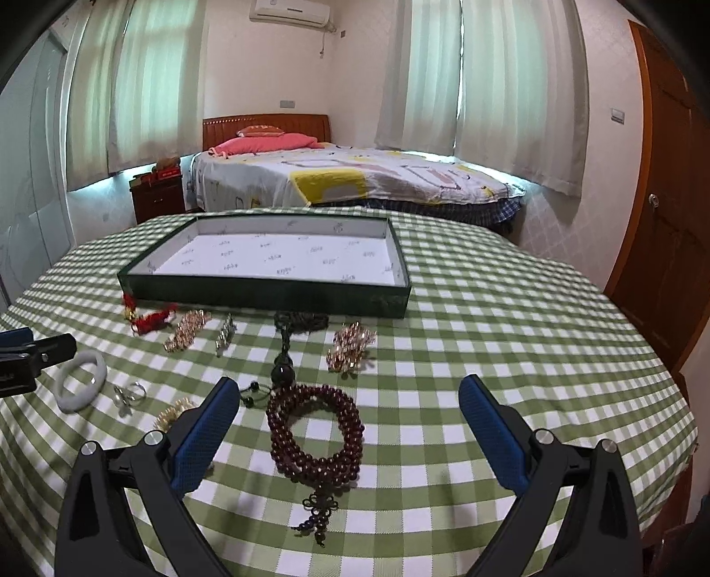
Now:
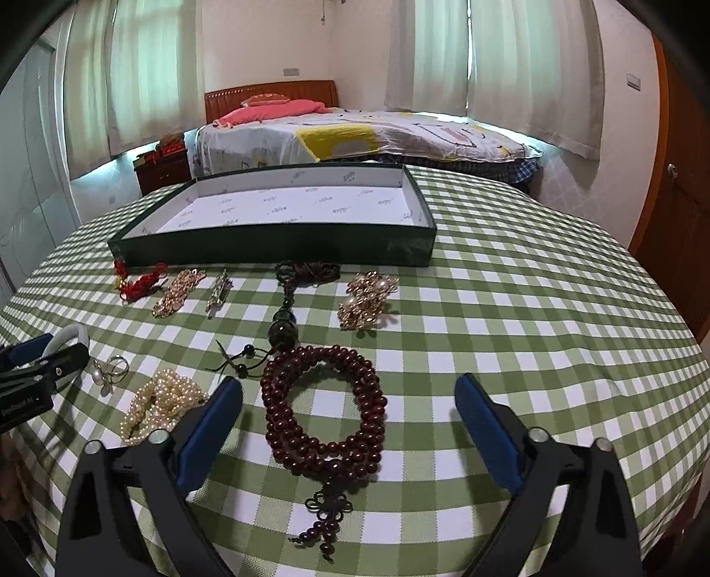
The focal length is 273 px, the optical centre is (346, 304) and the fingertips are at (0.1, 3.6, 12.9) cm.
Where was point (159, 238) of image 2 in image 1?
[167, 278]
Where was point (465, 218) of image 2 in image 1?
[441, 269]
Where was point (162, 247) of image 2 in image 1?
[169, 286]
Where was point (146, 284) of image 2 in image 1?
[156, 320]
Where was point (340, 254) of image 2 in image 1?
[329, 306]
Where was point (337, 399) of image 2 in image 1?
[326, 425]
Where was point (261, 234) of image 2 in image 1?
[261, 285]
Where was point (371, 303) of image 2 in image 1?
[353, 351]
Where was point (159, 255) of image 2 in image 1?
[166, 293]
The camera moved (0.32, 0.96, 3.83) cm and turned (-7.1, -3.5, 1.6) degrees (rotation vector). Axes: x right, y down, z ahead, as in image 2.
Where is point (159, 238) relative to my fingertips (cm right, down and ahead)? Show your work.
Same point in image 1: (167, 278)
Lens distortion: too large to triangulate
Depth ~ 19.3 cm
Right of the camera ~ -16.5 cm
Down from the camera ~ -5.9 cm
Offset = (right, down, depth) - fingertips = (-16.5, -5.9, 19.3) - (0.1, 3.6, 12.9) = (-16.6, -9.5, 6.4) cm
Between the fingers? no
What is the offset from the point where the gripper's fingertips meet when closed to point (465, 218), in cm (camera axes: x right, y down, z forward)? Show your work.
Same point in image 1: (441, 269)
Lens distortion: too large to triangulate
Depth ~ 27.8 cm
Right of the camera ~ 13.6 cm
Down from the camera ~ -9.9 cm
Offset = (right, down, depth) - fingertips = (13.6, -9.9, 27.8) - (0.1, 3.6, 12.9) = (13.5, -13.5, 14.9) cm
Between the fingers? no
